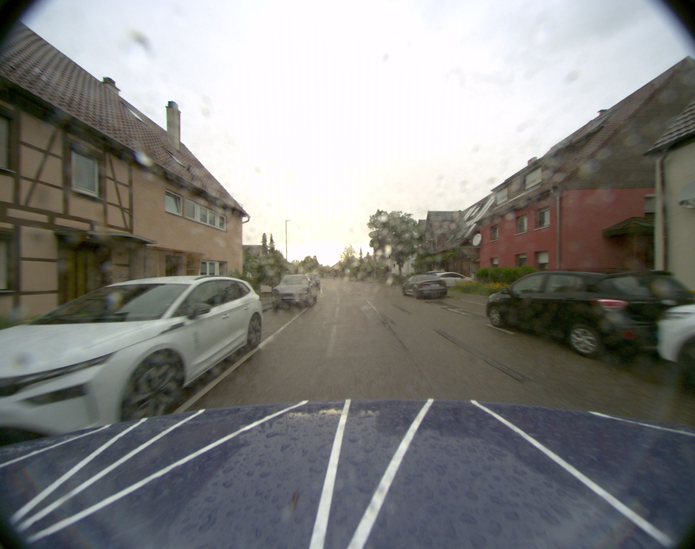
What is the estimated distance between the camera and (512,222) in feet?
52.1

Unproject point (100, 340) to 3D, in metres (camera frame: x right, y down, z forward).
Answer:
(-2.61, 0.66, 2.56)

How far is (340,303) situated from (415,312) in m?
5.10

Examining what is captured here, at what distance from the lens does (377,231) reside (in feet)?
115

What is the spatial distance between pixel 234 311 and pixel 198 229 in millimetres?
9823

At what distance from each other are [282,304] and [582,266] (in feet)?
47.6

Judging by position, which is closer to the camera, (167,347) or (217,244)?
(167,347)

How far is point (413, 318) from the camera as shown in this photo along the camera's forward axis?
900 centimetres

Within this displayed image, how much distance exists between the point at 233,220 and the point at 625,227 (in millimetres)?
20671

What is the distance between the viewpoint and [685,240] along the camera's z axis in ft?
24.3

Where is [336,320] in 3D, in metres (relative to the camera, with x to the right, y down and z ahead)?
(-0.44, 1.60, 8.96)

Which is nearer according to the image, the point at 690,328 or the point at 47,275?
the point at 690,328

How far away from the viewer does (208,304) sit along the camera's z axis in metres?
4.17

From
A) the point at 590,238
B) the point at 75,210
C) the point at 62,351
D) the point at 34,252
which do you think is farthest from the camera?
the point at 590,238

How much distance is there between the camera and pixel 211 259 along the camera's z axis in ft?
43.0

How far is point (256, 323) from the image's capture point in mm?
5586

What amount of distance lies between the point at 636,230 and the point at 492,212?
908 centimetres

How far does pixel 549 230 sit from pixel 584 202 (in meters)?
1.75

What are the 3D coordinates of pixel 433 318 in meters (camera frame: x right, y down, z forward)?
(3.07, 1.51, 8.85)

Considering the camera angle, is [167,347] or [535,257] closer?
[167,347]

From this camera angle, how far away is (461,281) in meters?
20.1

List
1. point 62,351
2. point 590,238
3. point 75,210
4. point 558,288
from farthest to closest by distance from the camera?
point 590,238
point 75,210
point 558,288
point 62,351

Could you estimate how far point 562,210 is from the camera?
11941 millimetres
